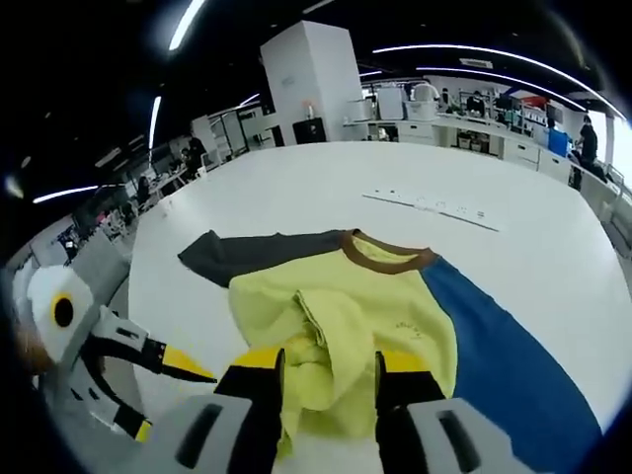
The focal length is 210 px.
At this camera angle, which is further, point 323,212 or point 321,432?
point 323,212

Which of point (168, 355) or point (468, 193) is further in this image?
point (468, 193)

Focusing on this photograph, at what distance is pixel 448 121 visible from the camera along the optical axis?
1.700 m

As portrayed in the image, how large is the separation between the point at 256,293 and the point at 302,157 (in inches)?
30.31

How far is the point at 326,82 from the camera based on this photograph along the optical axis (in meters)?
2.061

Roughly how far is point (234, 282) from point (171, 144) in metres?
5.989

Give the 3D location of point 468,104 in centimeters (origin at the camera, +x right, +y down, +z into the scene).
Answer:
(319.7, -332.8, 294.0)

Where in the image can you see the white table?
(553,257)

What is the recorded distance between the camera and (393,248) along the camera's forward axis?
0.956ft

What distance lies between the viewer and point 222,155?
4806 mm

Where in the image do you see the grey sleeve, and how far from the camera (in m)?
(247, 254), 0.356 m

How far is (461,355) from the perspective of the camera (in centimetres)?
15.2

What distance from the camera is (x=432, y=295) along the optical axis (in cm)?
21.5

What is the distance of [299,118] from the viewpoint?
2505 mm

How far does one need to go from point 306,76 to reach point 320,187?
260.8 cm

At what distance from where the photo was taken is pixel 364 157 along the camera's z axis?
0.676 m

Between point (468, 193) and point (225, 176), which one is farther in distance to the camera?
point (225, 176)

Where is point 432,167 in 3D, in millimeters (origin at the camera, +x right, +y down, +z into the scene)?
(310, -249, 518)

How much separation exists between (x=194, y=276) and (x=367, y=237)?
1.081 feet
